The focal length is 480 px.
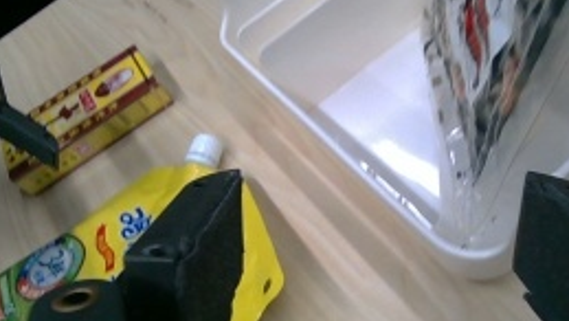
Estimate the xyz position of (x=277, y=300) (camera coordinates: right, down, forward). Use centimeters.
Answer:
(-0.3, 7.3, 25.1)

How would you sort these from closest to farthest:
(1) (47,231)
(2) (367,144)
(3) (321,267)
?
(3) (321,267), (2) (367,144), (1) (47,231)

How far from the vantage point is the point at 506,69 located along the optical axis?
160 mm

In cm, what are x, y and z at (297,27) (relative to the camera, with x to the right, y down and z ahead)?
(0.8, -7.4, 26.7)

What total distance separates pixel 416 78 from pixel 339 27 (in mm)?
59

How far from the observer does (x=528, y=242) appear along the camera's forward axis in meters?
0.091

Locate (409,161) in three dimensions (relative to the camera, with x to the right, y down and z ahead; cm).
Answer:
(7.1, 0.1, 26.6)

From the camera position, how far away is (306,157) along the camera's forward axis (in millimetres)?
295

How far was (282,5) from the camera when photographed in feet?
0.927

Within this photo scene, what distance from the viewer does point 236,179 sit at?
0.097 metres

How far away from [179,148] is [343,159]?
15.7 centimetres

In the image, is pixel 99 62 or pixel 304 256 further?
pixel 99 62

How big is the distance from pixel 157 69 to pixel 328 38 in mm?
173

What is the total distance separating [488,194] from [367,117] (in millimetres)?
122

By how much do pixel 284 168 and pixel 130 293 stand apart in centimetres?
22.8

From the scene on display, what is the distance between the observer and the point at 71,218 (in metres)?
0.340

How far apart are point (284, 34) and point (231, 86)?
0.099 meters

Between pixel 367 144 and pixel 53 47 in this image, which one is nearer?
pixel 367 144

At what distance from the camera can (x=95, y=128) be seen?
0.352 meters

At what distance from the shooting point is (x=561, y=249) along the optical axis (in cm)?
8.0

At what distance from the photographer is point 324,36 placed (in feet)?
0.921

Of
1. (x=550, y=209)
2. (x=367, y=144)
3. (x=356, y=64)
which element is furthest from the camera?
(x=356, y=64)

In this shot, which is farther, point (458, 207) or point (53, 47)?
point (53, 47)
